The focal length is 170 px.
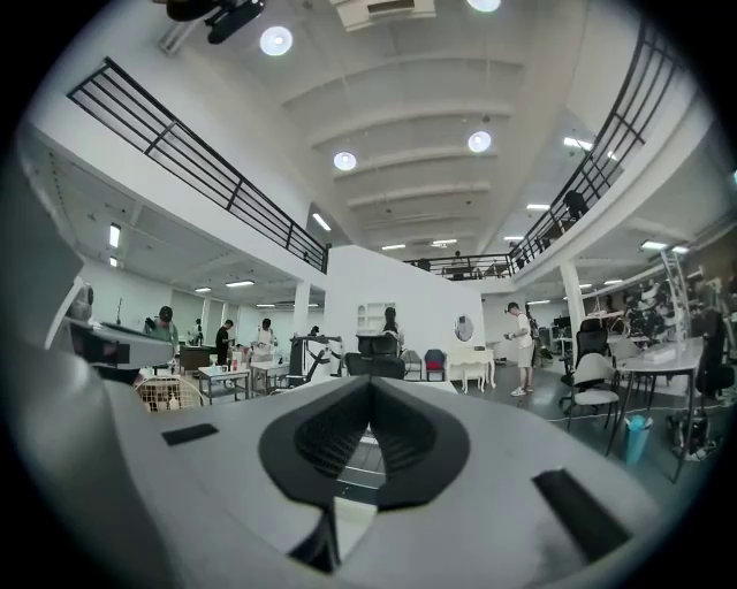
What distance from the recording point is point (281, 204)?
12.472 ft

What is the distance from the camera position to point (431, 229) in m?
7.964

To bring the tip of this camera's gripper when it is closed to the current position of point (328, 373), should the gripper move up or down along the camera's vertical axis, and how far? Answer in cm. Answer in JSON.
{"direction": "down", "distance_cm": 179.9}

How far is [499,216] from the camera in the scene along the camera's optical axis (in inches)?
211.85

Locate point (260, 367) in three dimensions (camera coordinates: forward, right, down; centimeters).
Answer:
(284.1, -207.1, 151.6)

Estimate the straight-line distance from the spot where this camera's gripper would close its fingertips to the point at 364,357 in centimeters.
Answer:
125.2

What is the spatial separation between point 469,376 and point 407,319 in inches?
75.99

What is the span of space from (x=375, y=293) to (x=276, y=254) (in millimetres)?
2521

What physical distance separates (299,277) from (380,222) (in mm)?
5186

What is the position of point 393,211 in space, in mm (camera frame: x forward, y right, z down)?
(6998, 1052, -3335)

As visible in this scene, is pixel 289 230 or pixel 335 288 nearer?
pixel 289 230

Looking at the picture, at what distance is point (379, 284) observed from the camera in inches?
176.74

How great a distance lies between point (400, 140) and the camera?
4.219 meters

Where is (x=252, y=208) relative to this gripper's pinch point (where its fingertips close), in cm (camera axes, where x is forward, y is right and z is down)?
(268.5, -222.3, -159.7)

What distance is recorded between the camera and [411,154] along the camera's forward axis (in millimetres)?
4592

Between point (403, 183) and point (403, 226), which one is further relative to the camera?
point (403, 226)

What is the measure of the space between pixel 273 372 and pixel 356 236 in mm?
6429

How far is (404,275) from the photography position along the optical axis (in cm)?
439.0

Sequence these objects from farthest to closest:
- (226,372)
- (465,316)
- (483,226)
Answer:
(483,226), (465,316), (226,372)

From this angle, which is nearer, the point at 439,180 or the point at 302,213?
the point at 302,213

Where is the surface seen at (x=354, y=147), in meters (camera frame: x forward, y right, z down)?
(4.489, -0.452, -4.390)

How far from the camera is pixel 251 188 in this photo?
2657mm

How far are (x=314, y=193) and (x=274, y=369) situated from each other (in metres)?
4.912

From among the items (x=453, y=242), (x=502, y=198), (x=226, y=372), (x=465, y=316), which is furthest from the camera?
(x=453, y=242)

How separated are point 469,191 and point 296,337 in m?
7.503

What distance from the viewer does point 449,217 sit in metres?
7.103

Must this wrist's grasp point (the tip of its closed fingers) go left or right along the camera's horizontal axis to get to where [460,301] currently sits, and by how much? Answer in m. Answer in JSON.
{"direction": "right", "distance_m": 2.254}
